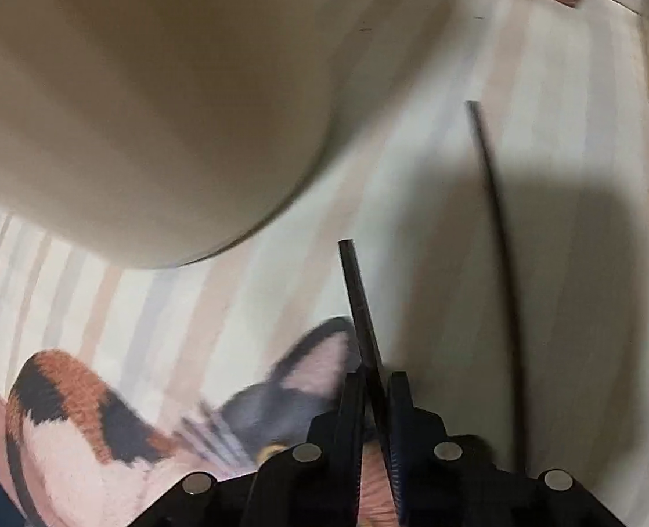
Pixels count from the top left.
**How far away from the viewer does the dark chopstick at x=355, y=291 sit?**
13.6 centimetres

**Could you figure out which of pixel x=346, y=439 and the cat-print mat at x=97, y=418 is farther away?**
the cat-print mat at x=97, y=418

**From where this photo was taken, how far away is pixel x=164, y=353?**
14.6 centimetres

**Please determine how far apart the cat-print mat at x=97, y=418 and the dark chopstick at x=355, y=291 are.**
14.2 centimetres

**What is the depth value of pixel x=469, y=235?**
14.8 centimetres

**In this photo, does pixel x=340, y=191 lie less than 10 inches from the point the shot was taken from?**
yes

